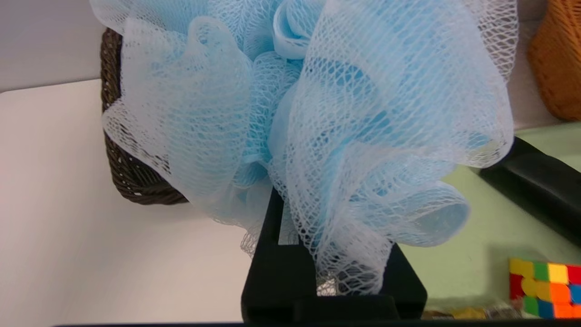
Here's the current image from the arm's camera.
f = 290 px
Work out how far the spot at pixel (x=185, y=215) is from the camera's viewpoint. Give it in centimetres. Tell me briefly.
I'd say 36.4 centimetres.
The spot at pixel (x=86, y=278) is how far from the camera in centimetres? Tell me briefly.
About 34.5 centimetres.
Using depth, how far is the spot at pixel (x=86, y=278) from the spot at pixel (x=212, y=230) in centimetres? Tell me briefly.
Approximately 15.7 centimetres.
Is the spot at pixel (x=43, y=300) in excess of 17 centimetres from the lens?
yes
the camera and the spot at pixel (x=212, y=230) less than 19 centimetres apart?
no
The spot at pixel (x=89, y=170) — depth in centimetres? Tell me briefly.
Depth: 37.8 centimetres.
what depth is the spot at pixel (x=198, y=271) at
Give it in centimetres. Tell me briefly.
Estimated at 34.7 centimetres.
